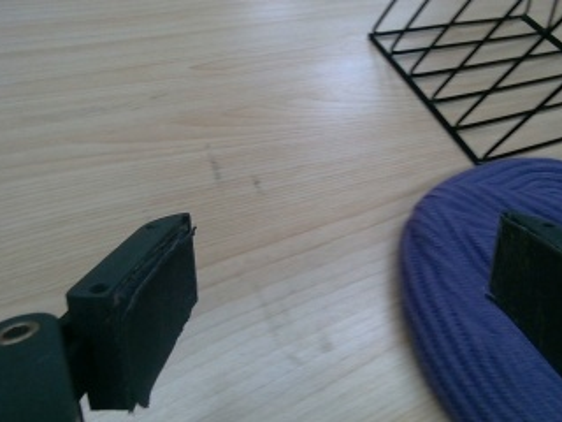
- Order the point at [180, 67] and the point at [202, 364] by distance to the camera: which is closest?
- The point at [202, 364].
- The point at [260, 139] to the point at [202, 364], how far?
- Approximately 0.142 m.
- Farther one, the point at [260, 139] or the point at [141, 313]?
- The point at [260, 139].
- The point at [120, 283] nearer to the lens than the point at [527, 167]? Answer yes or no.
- Yes.
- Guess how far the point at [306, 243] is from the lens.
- Approximately 0.209 m.
